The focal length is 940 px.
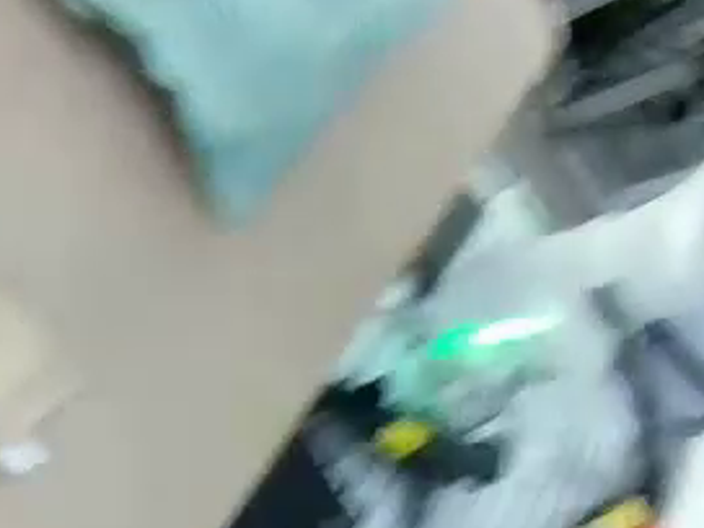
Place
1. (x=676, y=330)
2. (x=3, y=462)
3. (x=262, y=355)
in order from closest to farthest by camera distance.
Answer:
(x=3, y=462), (x=262, y=355), (x=676, y=330)

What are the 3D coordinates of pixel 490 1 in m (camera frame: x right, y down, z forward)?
(0.135, -0.259, 0.893)

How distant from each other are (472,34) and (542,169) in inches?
69.52

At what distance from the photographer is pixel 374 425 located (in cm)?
81.6

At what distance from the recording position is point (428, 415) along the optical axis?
85.1cm

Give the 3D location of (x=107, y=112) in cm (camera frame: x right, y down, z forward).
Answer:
(-14.8, -9.6, 56.1)

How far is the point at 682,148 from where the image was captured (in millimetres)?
3231

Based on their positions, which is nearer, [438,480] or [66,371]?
[66,371]

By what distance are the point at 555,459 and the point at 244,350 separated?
558 millimetres

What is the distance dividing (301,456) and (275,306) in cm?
19.9

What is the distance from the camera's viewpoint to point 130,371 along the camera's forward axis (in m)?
0.529

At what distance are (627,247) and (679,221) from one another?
5.5cm

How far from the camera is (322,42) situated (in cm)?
67.8

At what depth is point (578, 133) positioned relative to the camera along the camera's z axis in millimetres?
2700

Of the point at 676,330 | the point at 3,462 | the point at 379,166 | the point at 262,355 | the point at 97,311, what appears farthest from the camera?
the point at 676,330

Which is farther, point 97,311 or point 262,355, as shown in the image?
point 262,355

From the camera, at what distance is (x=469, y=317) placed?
95.9 cm

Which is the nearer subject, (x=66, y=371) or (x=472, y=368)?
(x=66, y=371)

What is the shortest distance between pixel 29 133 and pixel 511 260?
562 mm

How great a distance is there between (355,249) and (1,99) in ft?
0.909

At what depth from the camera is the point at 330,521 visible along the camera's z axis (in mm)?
769

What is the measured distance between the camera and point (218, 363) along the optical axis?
57.4 cm

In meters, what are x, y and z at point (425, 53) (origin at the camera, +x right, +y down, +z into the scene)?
(0.064, -0.183, 0.797)
